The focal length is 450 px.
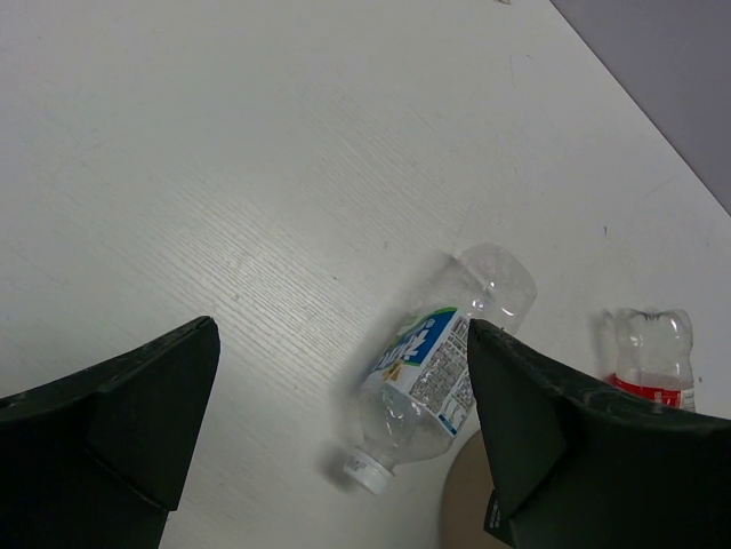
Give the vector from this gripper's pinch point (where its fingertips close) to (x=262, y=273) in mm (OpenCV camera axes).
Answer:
(-62, -20, 171)

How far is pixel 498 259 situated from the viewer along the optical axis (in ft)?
1.095

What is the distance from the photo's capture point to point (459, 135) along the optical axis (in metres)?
0.408

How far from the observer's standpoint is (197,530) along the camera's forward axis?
0.282m

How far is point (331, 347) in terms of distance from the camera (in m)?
0.333

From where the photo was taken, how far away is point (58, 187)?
10.98 inches

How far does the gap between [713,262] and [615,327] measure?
19.8 cm

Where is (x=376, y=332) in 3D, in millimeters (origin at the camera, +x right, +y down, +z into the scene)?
(15, 41, 349)

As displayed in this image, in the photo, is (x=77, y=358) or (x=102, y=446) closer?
(x=102, y=446)

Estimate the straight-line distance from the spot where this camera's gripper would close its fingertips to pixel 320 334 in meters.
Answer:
0.185

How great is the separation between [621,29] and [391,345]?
426 mm

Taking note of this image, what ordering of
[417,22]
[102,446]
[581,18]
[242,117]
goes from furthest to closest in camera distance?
[581,18] > [417,22] > [242,117] > [102,446]

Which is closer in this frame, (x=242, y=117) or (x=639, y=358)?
(x=242, y=117)

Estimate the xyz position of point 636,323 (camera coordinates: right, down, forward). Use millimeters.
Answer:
(261, 41, 415)

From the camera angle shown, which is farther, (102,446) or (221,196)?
(221,196)

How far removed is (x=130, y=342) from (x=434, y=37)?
0.365 m

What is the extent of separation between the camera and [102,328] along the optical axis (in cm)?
27.7

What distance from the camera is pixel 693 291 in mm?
510

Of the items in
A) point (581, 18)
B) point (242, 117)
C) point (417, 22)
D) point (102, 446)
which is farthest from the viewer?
point (581, 18)

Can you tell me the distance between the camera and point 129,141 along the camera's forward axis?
299mm

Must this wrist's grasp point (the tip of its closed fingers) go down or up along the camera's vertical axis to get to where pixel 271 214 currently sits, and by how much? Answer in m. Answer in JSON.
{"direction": "up", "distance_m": 0.064}

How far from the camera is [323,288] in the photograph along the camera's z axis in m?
0.337

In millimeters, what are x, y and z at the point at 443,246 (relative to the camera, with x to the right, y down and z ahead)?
(74, -28, 385)

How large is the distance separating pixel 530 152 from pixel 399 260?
0.189 m

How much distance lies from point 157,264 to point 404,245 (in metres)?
0.188

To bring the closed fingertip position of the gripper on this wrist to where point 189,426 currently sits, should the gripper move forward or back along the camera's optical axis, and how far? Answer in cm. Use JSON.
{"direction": "back", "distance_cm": 2.6}

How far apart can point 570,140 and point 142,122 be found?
1.326ft
